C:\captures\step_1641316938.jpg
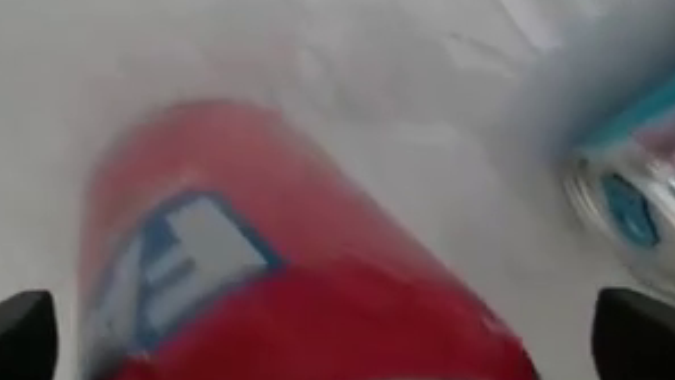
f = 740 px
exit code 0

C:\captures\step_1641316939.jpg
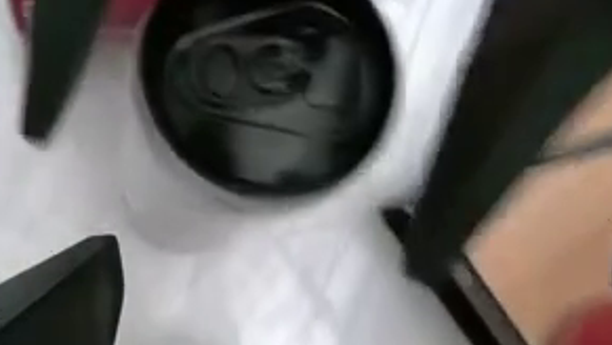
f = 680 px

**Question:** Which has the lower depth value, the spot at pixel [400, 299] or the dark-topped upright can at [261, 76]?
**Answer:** The dark-topped upright can at [261, 76]

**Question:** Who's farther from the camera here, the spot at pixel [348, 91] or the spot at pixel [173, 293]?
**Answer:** The spot at pixel [173, 293]

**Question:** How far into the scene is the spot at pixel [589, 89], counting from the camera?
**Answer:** 119 millimetres

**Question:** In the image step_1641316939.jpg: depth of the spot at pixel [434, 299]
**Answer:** 305 millimetres

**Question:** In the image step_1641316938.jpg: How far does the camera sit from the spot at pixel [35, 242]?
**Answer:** 188 millimetres

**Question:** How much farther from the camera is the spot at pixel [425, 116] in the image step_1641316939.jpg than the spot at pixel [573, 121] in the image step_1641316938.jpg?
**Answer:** 96 millimetres

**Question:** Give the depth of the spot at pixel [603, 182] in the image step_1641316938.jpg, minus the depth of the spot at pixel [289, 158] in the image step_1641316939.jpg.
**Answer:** 73 millimetres

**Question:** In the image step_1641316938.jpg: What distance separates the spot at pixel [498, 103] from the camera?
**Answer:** 215 millimetres

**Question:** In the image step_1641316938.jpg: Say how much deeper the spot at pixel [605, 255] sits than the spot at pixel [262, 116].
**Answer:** 50 millimetres

